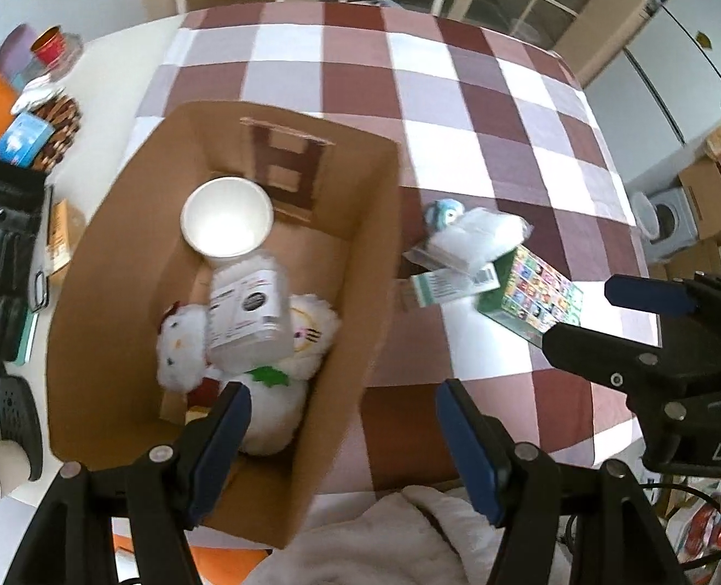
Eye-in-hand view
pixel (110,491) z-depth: 56 millimetres
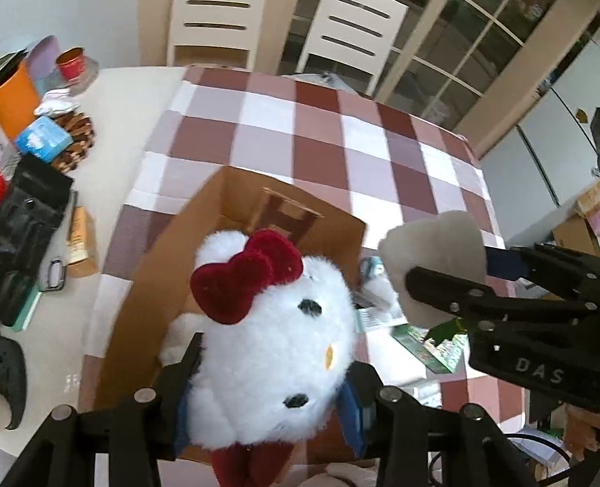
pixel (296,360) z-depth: 84 millimetres
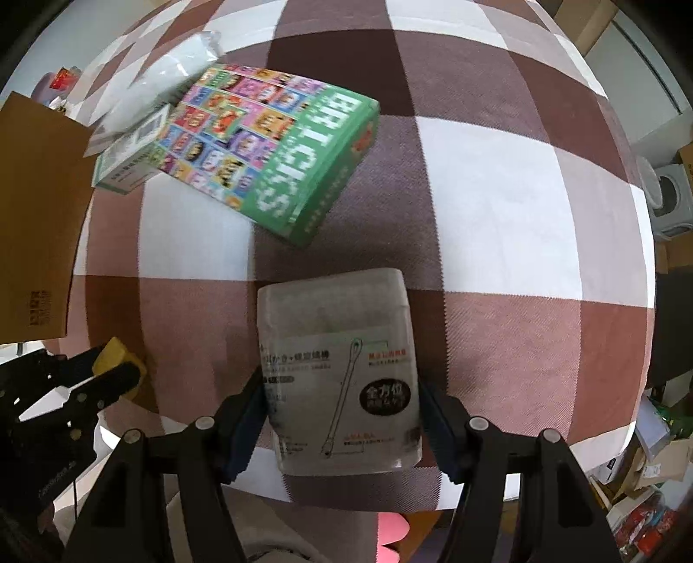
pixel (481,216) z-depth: 110 millimetres
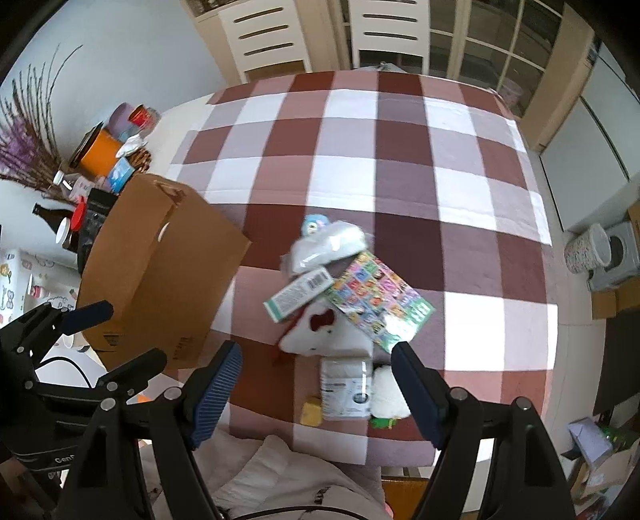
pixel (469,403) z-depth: 65 millimetres
